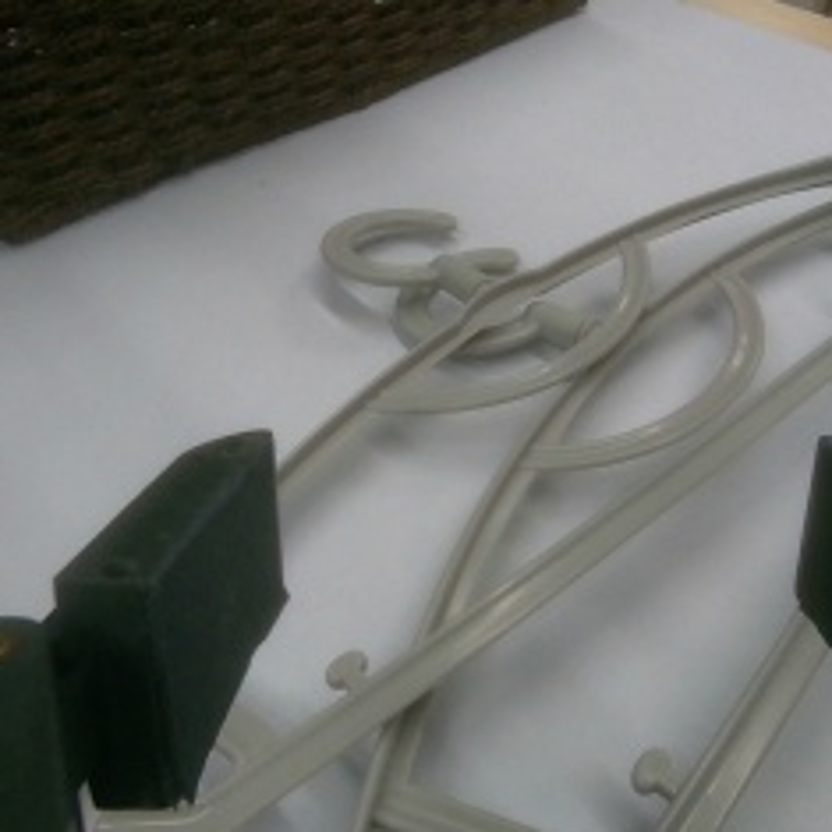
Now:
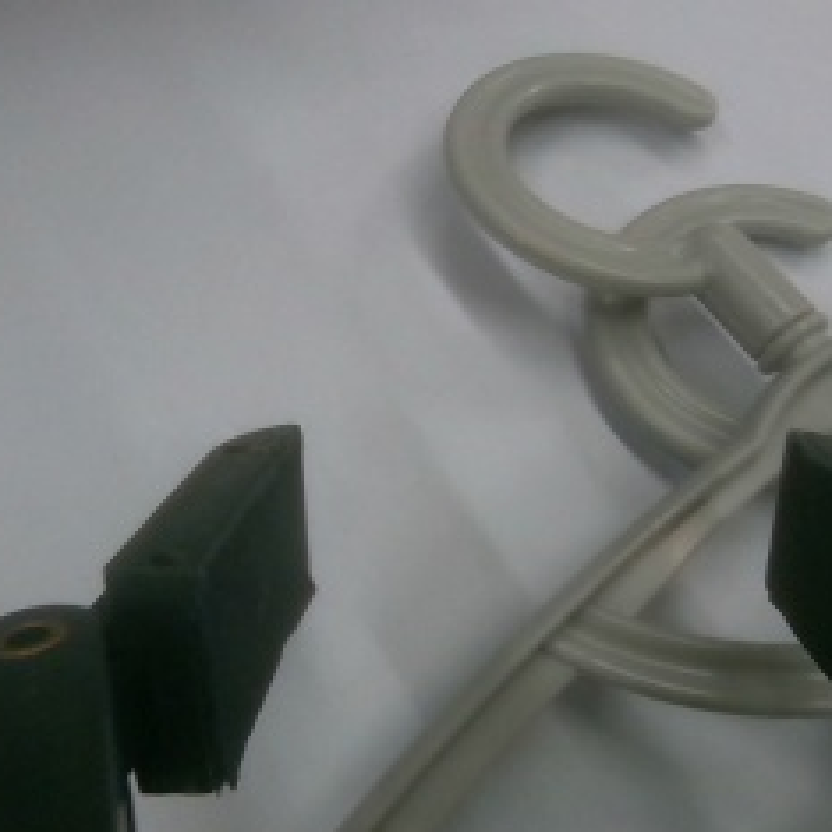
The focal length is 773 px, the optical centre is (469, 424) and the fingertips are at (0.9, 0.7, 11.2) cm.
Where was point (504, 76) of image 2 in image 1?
[350, 220]
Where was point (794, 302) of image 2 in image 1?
[481, 278]
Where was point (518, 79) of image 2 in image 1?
[357, 221]
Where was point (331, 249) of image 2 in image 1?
[273, 303]
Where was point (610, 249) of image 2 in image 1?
[397, 271]
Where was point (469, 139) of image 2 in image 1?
[332, 244]
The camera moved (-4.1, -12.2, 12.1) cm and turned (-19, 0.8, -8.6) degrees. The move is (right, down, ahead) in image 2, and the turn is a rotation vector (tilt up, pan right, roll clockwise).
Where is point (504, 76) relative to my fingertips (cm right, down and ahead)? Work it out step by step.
In image 1: (350, 220)
Lens distortion: small
With the camera's turn undone = (350, 220) rotated by (19, -0.8, 8.6) degrees = (377, -114)
Disparity in y = -114 − 76 = -190 px
Pixels from centre = -114 − 424 = -538 px
Depth = (focal length × move down − pixels from centre × move ahead) / disparity = (773 × (-12.2) − (-538) × 12.1) / (-190) = (-9430.6 − (-6509.8)) / (-190) = -2920.8 / (-190) = 15.4 cm
Right of the camera = (x − centre x) × depth / focal length = (504 − 469) × 15.4 / 773 = 0.7 cm
Down from the camera = (y − centre y) × depth / focal length = (76 − 424) × 15.4 / 773 = -6.9 cm
Offset = (right, down, depth) − fingertips = (0.7, -6.9, 15.4) − (0.9, 0.7, 11.2) = (-0.2, -7.6, 4.2) cm
Between the fingers? no
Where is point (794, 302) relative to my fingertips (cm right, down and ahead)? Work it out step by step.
In image 1: (481, 278)
Lens distortion: small
With the camera's turn undone = (481, 278) rotated by (19, -0.8, 8.6) degrees = (517, -12)
Disparity in y = -12 − 302 = -314 px
Pixels from centre = -12 − 424 = -436 px
Depth = (focal length × move down − pixels from centre × move ahead) / disparity = (773 × (-12.2) − (-436) × 12.1) / (-314) = (-9430.6 − (-5275.6)) / (-314) = -4155 / (-314) = 13.2 cm
Right of the camera = (x − centre x) × depth / focal length = (794 − 469) × 13.2 / 773 = 5.5 cm
Down from the camera = (y − centre y) × depth / focal length = (302 − 424) × 13.2 / 773 = -2.1 cm
Offset = (right, down, depth) − fingertips = (5.5, -2.1, 13.2) − (0.9, 0.7, 11.2) = (4.6, -2.8, 2.0) cm
Between the fingers? no
